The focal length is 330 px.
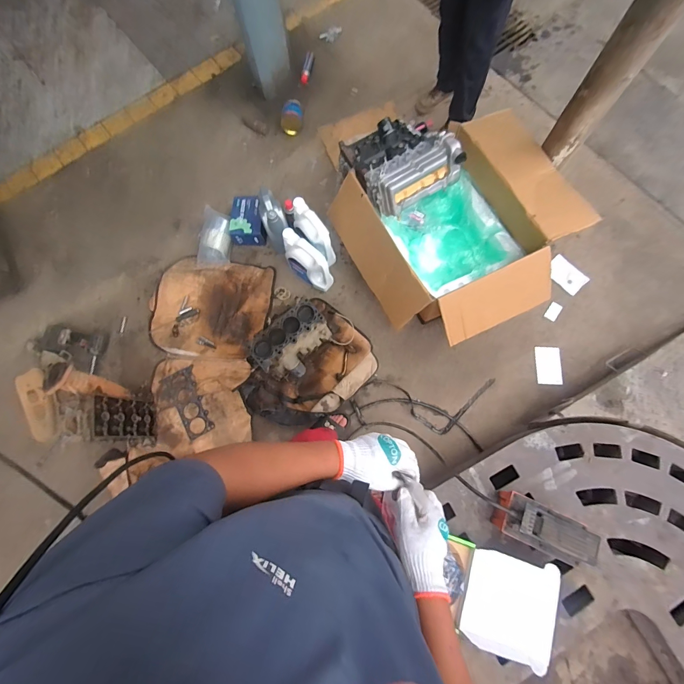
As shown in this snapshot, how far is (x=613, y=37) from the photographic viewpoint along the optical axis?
1032mm

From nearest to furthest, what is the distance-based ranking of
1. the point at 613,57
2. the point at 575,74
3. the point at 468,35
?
the point at 613,57 < the point at 468,35 < the point at 575,74

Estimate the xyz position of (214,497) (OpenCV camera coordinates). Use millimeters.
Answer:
(-138, 169, 362)

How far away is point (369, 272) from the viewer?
149.6 cm

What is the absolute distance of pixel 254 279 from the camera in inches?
64.58

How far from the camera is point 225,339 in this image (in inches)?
62.38

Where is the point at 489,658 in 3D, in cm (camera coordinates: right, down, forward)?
(46.8, 100.3, 105.5)

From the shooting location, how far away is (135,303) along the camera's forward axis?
1.642m

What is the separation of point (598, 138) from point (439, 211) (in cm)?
107.3

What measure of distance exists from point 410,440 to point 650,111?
2.060 m

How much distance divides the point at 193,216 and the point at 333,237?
720 mm

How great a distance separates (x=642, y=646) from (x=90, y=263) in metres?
2.763

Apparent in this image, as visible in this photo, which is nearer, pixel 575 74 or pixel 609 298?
pixel 609 298

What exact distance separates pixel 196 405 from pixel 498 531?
1.329 meters

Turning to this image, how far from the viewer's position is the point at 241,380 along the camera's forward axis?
4.995 feet

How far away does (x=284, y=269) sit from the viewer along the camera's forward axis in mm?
1671

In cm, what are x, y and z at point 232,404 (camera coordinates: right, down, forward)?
(-49.0, 27.9, 149.6)

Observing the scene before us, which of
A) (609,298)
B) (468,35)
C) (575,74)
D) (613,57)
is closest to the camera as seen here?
(613,57)

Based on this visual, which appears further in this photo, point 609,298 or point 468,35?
point 609,298

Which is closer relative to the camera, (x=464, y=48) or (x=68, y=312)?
(x=464, y=48)

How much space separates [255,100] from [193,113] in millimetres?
342

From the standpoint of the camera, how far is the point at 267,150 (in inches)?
69.88

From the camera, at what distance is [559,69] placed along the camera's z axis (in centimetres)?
191.6
